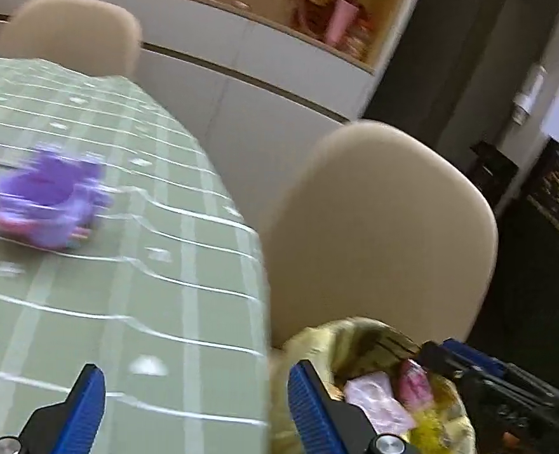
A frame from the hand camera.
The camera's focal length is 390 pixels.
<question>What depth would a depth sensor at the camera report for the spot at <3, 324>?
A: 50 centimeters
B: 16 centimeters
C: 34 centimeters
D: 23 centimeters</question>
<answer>B: 16 centimeters</answer>
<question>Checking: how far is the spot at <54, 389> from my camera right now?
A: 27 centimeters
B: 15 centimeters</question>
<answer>B: 15 centimeters</answer>
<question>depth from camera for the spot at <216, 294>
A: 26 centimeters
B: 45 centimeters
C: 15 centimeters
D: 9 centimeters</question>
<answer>A: 26 centimeters</answer>
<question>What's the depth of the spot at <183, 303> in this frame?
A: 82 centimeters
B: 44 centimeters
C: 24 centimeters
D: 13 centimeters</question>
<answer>C: 24 centimeters</answer>
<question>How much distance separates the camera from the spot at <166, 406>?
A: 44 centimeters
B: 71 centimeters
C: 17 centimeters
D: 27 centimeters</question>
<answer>C: 17 centimeters</answer>
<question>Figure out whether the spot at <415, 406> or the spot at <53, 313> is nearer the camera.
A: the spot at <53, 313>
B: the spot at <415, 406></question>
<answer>A: the spot at <53, 313></answer>
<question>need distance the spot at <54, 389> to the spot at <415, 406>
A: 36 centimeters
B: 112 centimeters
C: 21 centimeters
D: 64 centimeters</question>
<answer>A: 36 centimeters</answer>
